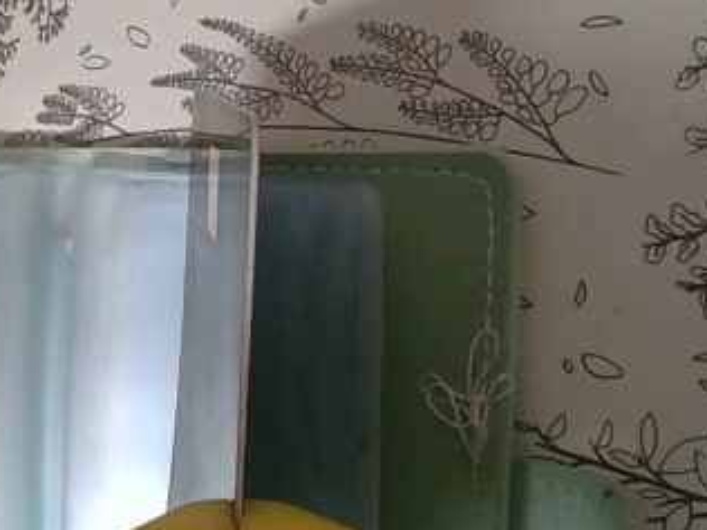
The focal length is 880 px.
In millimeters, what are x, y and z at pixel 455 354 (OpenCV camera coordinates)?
(14, 12, 127)

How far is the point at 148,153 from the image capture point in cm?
14.7

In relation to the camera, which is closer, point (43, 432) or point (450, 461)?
point (450, 461)

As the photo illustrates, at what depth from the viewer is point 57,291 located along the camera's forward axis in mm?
152

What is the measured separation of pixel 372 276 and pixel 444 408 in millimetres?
21

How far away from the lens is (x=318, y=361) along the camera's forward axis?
0.434 feet

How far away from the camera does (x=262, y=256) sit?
0.134 metres

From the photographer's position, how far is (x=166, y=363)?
142 mm

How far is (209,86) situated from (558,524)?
0.275 feet

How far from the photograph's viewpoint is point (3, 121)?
0.529ft

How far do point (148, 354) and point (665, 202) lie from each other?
0.267ft

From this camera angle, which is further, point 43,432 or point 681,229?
point 43,432

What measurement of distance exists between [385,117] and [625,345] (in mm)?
45

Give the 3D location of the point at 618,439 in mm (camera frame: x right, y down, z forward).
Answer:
(34, 22, 120)

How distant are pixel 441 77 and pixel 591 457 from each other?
55mm

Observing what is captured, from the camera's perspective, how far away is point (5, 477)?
158 millimetres

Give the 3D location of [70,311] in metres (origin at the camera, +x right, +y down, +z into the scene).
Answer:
(-0.050, 0.008, 0.151)

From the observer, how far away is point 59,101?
155 millimetres

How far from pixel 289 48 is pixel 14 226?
6.3cm

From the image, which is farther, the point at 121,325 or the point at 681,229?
the point at 121,325

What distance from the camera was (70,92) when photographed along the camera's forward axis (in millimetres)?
154
